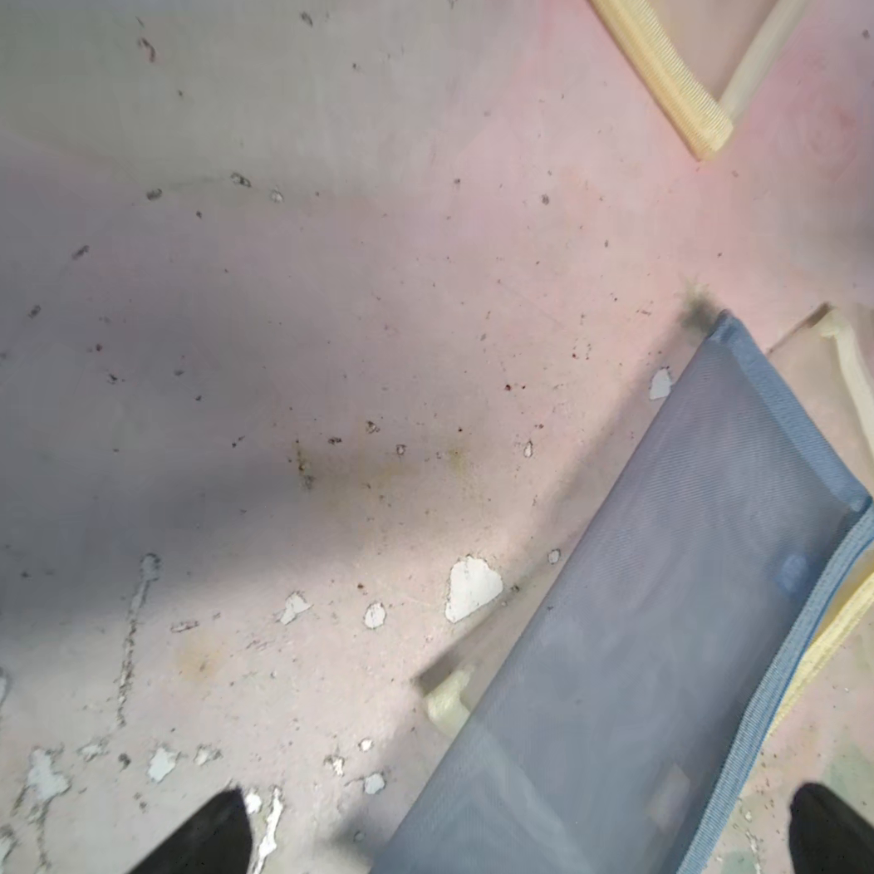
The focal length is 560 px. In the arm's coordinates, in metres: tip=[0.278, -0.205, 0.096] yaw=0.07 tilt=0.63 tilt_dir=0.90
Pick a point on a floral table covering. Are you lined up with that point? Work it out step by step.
Floral table covering: at (85, 331)
Where the gripper would land if lowered straight down: (396, 645)
Error right in the picture: about -0.077 m
Error up in the picture: about 0.085 m
Picture right, in the arm's axes = (cos(yaw), sin(yaw)) = (cos(0.07), sin(0.07)) = (0.998, 0.070)
Picture up, in the arm's axes = (-sin(yaw), cos(yaw)) = (-0.070, 0.998)
Move = error right * picture right + error up * picture up = -0.077 * (0.998, 0.070) + 0.085 * (-0.070, 0.998) = (-0.083, 0.079) m
Target = tip + move = (0.278, -0.205) + (-0.083, 0.079) = (0.195, -0.126) m
Distance to move = sqrt((-0.083)^2 + 0.079^2) = 0.115 m
Lined up (within 0.02 m)? 0.115 >= 0.02, so no
